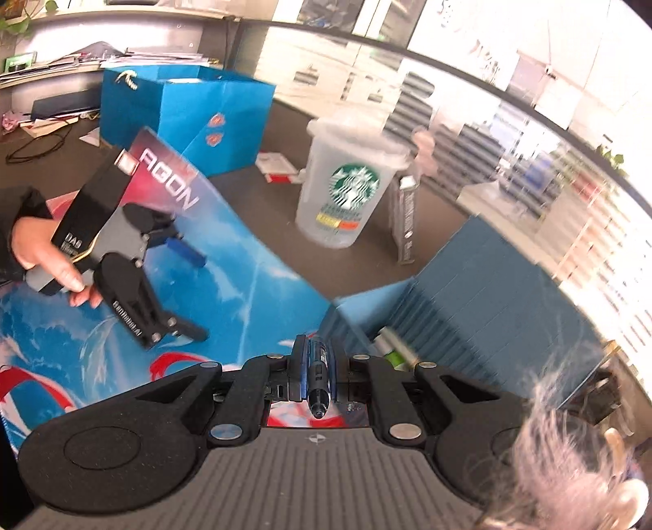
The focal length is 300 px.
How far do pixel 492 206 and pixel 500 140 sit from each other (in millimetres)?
116

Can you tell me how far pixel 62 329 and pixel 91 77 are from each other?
99.2 centimetres

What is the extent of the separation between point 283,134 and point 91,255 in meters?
0.629

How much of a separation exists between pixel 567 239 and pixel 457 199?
213 mm

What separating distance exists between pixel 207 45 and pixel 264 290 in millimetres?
1054

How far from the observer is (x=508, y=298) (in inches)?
9.96

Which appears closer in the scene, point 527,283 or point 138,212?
point 527,283

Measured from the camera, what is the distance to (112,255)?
222 mm

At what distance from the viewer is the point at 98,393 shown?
0.206m

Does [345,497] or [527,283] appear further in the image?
[527,283]

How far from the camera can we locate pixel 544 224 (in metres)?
0.386

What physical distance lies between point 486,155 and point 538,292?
0.975ft

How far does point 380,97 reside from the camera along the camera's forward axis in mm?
529

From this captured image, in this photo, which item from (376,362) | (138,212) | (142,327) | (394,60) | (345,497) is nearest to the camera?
(345,497)

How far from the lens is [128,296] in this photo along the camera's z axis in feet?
0.718

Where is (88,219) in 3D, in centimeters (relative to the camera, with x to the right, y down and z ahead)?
(-17.1, -3.8, 17.9)

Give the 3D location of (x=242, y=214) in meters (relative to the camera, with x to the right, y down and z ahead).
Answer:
(-0.123, -0.093, 0.493)

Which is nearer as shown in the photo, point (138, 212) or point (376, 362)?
point (376, 362)

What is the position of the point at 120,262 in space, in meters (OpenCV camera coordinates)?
(-0.172, -0.006, 0.228)

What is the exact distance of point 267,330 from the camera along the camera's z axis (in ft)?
1.087

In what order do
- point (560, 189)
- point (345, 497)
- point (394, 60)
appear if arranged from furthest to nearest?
point (394, 60) > point (560, 189) > point (345, 497)

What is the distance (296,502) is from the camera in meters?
0.036

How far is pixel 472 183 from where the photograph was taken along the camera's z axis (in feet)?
1.505
